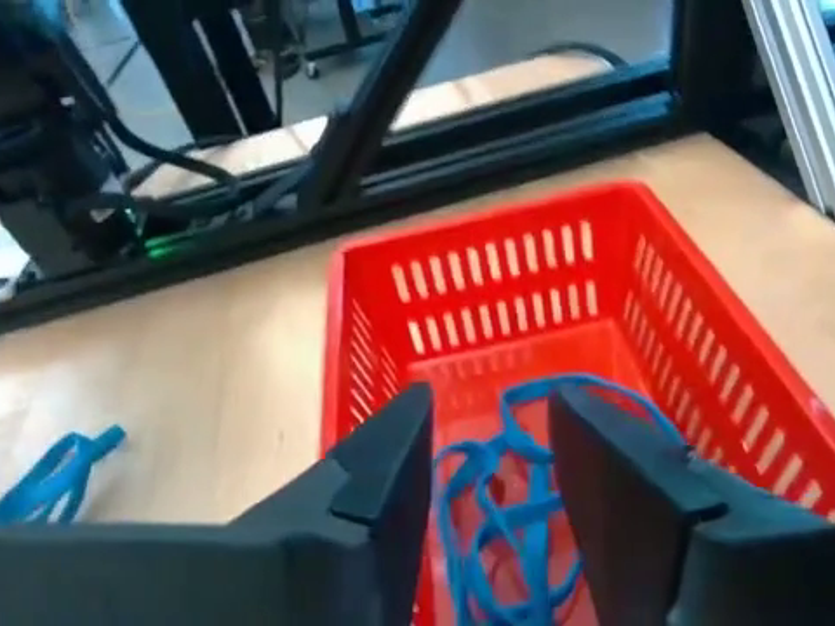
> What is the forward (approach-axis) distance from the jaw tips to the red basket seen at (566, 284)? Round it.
approx. 4 in
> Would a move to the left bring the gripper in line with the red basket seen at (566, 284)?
no
